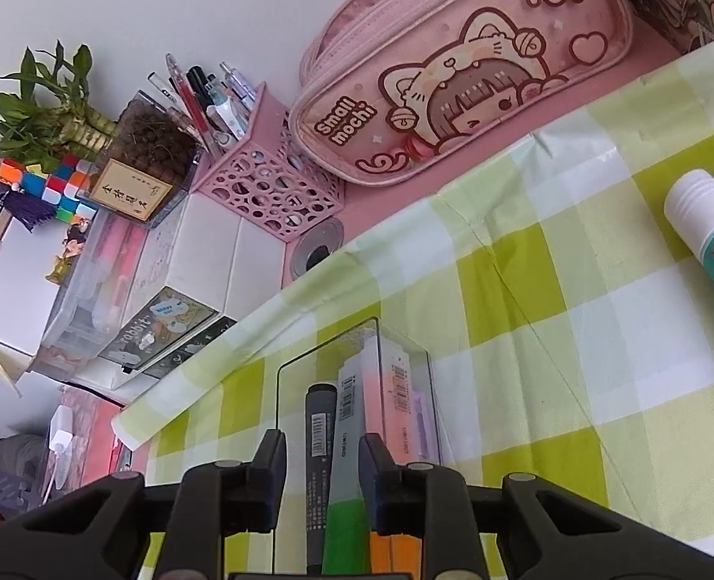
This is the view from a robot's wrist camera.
[request] Tell me: point <31, 451> or point <489, 456>, which is nearer the camera? Format: JSON
[reply] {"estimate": "point <489, 456>"}
[request] Point <338, 266> nearer to the lens than point <602, 235>? Format: JSON
[reply] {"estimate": false}
[request] I need to know which of point <521, 161> and point <255, 382> is farther from the camera. Format: JSON
[reply] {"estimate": "point <255, 382>"}
[request] Can you tell how far point <274, 20> is from the camera (centimetres)? Format: JSON
[reply] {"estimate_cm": 30.2}
[request] Work out how far point <31, 451> is from point <489, 456>. Give it in centimetres. Format: JSON
[reply] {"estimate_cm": 89.0}
